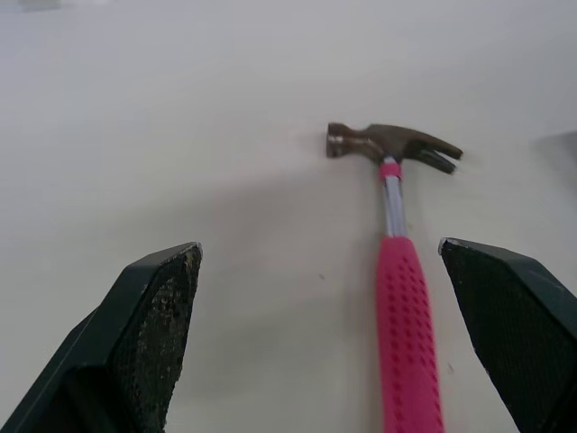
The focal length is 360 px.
<question>How far does the point at 547,367 lie from the point of view of this shot?</question>
<answer>approximately 6.2 cm</answer>
<question>How far does the point at 411,157 lie from the point of view of this shot?</question>
<answer>approximately 19.8 cm</answer>
<question>How far does the point at 385,381 lie from the point of view of this shot?</question>
<answer>approximately 12.6 cm</answer>
<question>How far does the point at 426,379 lie from the point of view of this shot?</question>
<answer>approximately 12.2 cm</answer>
<question>How far does the point at 399,292 lie from the point of view of this shot?</question>
<answer>approximately 14.1 cm</answer>
